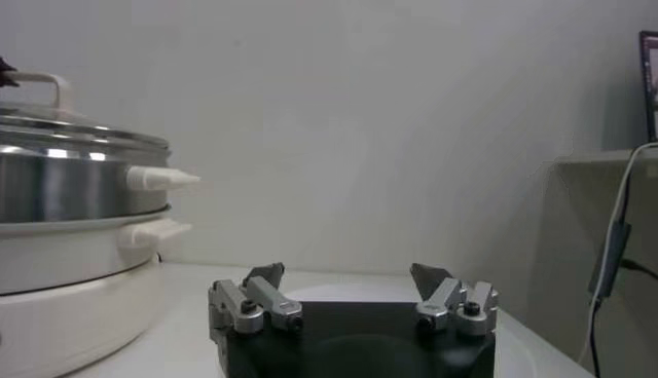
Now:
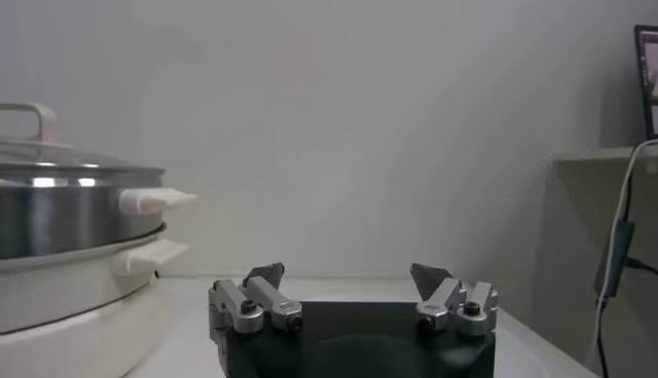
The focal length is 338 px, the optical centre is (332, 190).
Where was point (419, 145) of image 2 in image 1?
[422, 142]
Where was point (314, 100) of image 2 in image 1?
[319, 94]
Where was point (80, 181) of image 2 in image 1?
[91, 155]
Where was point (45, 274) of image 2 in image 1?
[55, 240]
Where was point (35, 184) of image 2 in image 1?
[49, 153]
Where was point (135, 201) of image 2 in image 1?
[141, 177]
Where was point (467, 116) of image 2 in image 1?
[469, 116]
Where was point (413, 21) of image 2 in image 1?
[420, 20]
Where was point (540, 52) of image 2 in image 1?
[544, 55]
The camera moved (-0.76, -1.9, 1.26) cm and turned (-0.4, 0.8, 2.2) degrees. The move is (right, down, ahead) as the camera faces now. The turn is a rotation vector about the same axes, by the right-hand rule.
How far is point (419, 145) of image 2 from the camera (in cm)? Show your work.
Match in image 1: (422, 142)
Lens distortion: small
Without the rotation = (422, 142) rotated by (0.4, -0.8, -2.2) degrees = (415, 136)
Shift in y = 136 - 145 = -9 px, too small to triangulate
Depth ≈ 71.6 cm
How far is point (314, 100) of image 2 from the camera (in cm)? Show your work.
Match in image 1: (319, 94)
Lens distortion: small
Without the rotation = (319, 94) rotated by (0.4, -0.8, -2.2) degrees = (311, 92)
Shift in y = 92 - 100 = -8 px, too small to triangulate
Depth ≈ 69.1 cm
